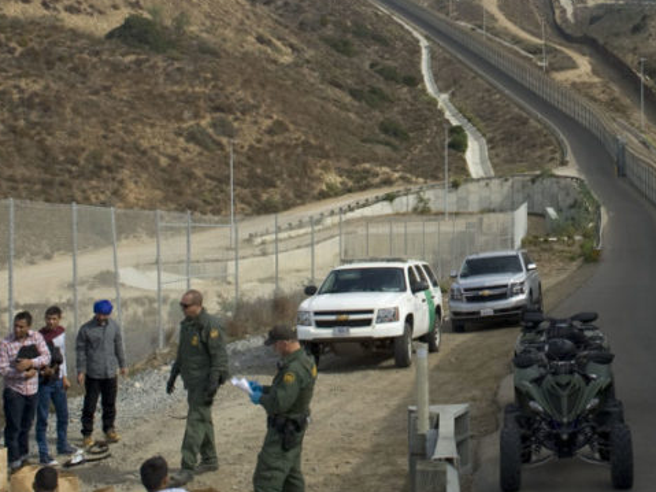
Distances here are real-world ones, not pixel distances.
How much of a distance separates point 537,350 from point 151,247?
17.6 metres

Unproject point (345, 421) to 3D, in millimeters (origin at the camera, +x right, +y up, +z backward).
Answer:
(239, -2307, -14453)

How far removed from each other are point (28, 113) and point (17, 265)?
40252 millimetres

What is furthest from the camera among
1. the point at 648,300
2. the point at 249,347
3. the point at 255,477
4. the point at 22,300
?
the point at 648,300

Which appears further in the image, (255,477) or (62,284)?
(62,284)

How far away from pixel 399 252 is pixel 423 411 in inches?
1307

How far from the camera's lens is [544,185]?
6988cm

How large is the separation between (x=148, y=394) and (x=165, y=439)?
3.54m

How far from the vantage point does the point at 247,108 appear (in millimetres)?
72761

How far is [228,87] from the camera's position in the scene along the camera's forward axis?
7484cm

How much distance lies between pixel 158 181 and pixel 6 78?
11201 millimetres

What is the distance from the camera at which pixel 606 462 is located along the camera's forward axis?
976 cm

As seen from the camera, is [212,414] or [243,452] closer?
[243,452]

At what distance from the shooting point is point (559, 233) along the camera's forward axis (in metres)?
55.5

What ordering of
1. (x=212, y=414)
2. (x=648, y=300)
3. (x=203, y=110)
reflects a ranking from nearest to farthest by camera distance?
(x=212, y=414), (x=648, y=300), (x=203, y=110)

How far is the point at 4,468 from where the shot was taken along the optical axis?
400 inches

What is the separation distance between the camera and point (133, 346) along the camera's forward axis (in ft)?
62.1

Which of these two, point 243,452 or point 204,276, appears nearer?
point 243,452

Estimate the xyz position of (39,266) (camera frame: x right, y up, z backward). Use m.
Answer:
(-5.65, -0.40, -21.87)

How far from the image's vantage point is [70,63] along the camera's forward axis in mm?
68183

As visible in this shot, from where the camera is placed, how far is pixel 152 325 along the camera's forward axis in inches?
819

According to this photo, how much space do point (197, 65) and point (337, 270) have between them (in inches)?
2265

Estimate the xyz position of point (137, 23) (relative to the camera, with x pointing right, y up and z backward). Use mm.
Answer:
(-13615, 15929, -79474)
